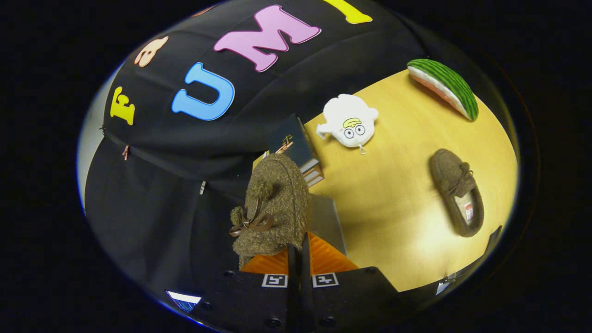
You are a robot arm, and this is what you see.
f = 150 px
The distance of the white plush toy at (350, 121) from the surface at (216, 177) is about 1026 mm.
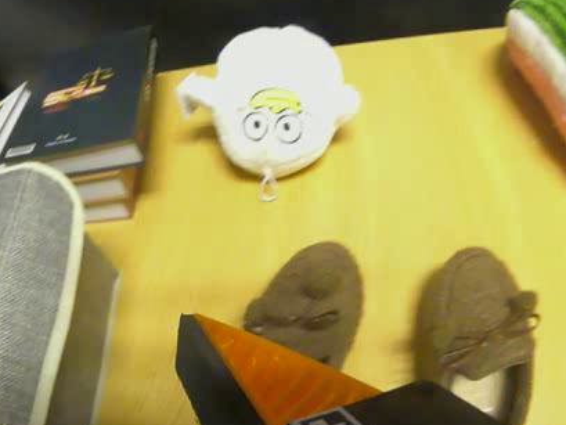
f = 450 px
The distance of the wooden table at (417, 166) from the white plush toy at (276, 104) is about 173 mm.
